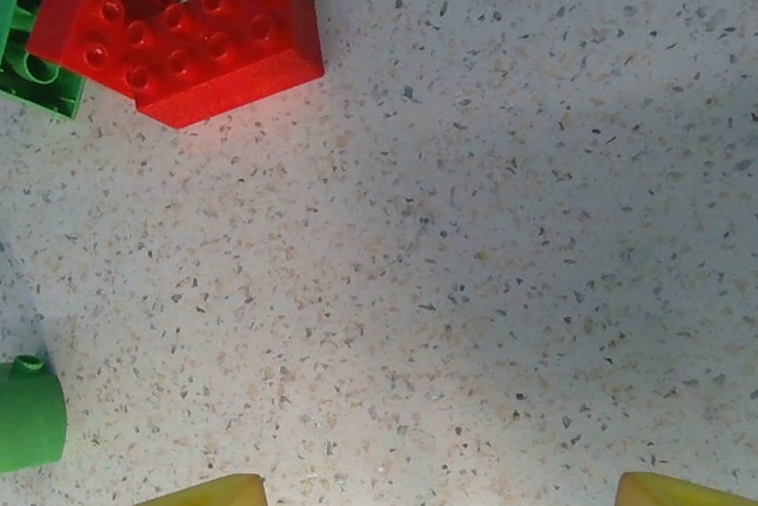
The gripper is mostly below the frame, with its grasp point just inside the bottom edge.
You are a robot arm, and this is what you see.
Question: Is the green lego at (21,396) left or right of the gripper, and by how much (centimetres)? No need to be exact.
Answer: 15 centimetres to the left

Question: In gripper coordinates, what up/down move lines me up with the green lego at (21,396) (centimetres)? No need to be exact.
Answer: 5 centimetres down

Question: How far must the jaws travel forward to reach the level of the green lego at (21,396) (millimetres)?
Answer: 96 millimetres

